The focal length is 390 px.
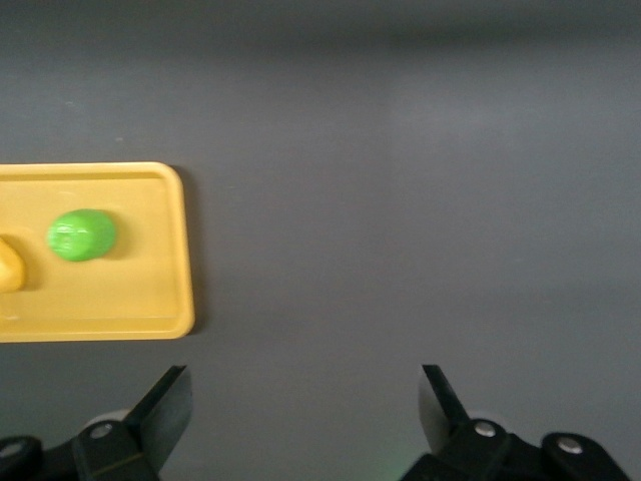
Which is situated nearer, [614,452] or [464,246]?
[464,246]

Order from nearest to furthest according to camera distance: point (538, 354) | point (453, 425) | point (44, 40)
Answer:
1. point (453, 425)
2. point (44, 40)
3. point (538, 354)

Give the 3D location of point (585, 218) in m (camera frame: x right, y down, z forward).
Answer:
(0.404, -0.036, 0.592)

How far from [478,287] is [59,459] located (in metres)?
0.598

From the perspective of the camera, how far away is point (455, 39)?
0.537m

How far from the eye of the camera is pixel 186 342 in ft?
2.033

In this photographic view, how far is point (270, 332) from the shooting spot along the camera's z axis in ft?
2.031

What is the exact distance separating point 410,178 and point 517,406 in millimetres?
432

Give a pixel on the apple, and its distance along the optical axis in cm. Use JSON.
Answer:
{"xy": [82, 234], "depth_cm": 51.4}

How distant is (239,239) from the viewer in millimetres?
588

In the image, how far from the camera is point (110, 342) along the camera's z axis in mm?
617

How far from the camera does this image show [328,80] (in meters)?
0.545

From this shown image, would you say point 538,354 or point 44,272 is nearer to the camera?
point 44,272

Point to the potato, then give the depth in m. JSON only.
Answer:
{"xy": [8, 266], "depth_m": 0.551}

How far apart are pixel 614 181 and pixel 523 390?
0.363 m

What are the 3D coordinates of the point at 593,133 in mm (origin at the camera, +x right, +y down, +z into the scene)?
(399, -160, 567)

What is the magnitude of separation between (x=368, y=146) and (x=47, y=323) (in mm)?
566

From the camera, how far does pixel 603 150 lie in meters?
0.572

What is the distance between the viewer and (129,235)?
1.911 feet
